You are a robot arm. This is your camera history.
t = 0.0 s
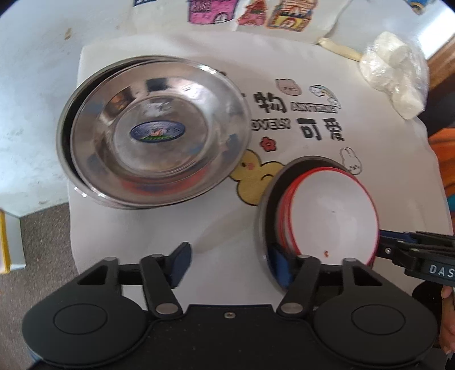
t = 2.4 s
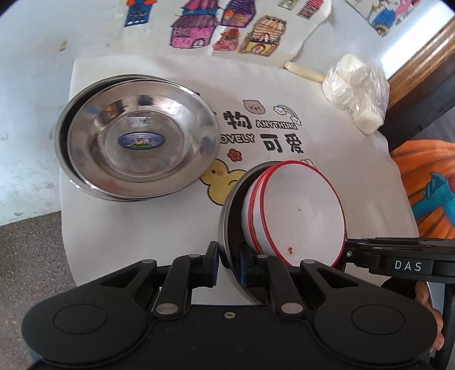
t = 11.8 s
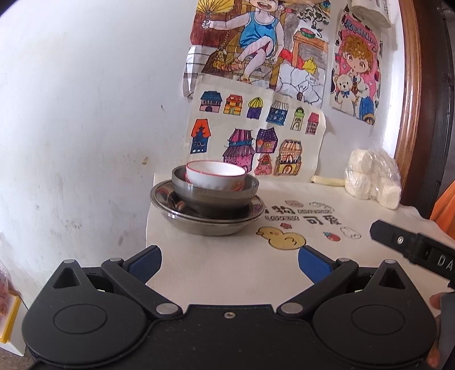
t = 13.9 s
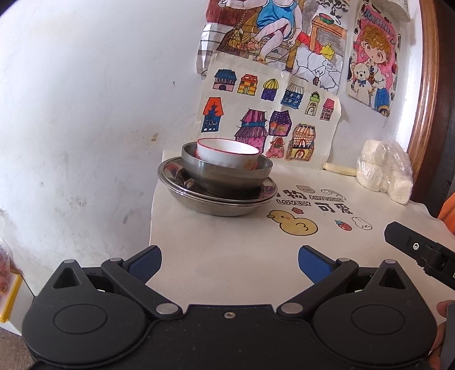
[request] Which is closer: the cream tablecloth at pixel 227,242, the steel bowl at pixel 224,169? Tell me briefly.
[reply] Going with the cream tablecloth.
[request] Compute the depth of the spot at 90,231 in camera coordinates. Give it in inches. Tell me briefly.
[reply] About 19.3 inches.
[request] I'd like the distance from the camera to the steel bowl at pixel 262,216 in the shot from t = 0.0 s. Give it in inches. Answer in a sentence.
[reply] It's 5.6 inches away.
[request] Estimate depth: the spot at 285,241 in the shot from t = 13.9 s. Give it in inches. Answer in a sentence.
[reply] Its depth is about 9.2 inches.
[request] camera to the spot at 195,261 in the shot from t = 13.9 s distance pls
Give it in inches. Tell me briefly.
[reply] About 7.1 inches.
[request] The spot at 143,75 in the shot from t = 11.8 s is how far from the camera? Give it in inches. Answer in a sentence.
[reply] The spot at 143,75 in the shot from t = 11.8 s sits about 14.6 inches away.
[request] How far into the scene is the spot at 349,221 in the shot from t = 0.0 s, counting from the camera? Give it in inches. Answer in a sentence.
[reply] It's 5.9 inches away.
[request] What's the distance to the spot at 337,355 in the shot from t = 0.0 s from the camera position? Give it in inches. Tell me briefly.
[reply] 1.5 inches from the camera.
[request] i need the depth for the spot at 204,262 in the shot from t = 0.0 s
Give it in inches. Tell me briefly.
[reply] Close to 6.7 inches.
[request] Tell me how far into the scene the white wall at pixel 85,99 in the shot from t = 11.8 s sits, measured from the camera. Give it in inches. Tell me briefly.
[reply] 13.7 inches.
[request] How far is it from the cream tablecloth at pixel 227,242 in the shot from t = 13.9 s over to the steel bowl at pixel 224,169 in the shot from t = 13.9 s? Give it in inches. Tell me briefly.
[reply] Best guess: 3.4 inches.
